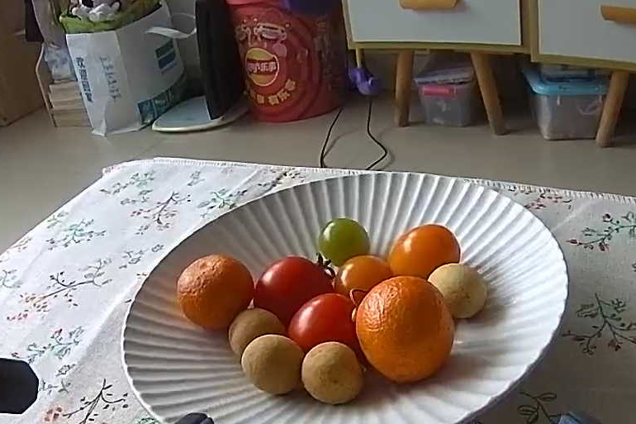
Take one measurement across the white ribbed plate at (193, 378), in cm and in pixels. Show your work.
Physical span: about 20.0 cm
Opposite edges: (122, 365), (567, 272)
Apparent span = sqrt((567 - 122)^2 + (365 - 272)^2) = 455 px
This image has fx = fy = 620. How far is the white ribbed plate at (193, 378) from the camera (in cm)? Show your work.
Distance = focal length * physical span / apparent span = 620 * 20.0 / 455 = 27.3 cm
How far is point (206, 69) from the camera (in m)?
1.343
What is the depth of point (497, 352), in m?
0.244
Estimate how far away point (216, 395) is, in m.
0.251
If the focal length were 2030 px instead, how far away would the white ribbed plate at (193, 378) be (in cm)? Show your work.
Distance = focal length * physical span / apparent span = 2030 * 20.0 / 455 = 89.2 cm
